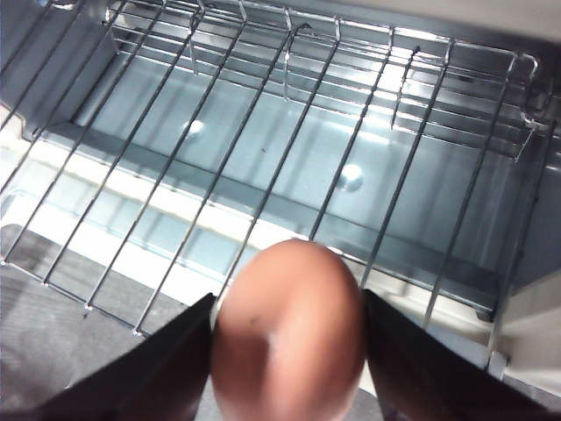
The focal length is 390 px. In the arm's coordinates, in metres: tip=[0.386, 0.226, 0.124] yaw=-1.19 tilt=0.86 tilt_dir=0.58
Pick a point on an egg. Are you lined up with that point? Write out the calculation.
Egg: at (287, 359)
Going straight down, the gripper lands at: (290, 304)
Error right in the picture ≈ 0.006 m
Error up in the picture ≈ -0.018 m
Picture right, in the arm's axes = (cos(yaw), sin(yaw)) = (cos(-1.19), sin(-1.19)) = (0.372, -0.928)
Picture up, in the arm's axes = (-sin(yaw), cos(yaw)) = (0.928, 0.372)
Move = error right × picture right + error up × picture up = 0.006 × (0.372, -0.928) + (-0.018) × (0.928, 0.372) = (-0.014, -0.012) m
Goal = tip + move = (0.386, 0.226) + (-0.014, -0.012) = (0.372, 0.214) m
Distance to move = √((-0.014)² + (-0.012)²) = 0.018 m
Lined up (within 0.02 m)? 0.018 < 0.02, so yes
